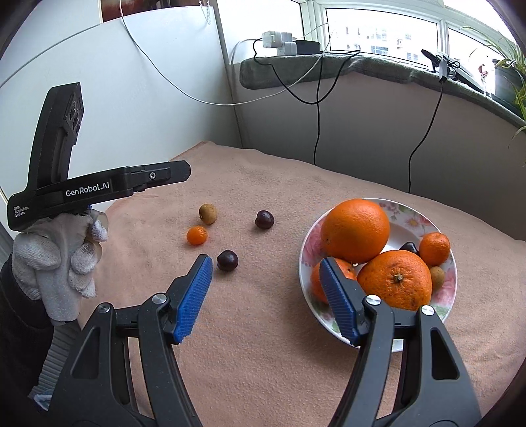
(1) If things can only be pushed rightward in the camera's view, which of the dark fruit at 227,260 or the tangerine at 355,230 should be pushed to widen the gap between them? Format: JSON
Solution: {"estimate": "the tangerine"}
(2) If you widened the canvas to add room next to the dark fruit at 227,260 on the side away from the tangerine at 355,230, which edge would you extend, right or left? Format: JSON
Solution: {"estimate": "left"}
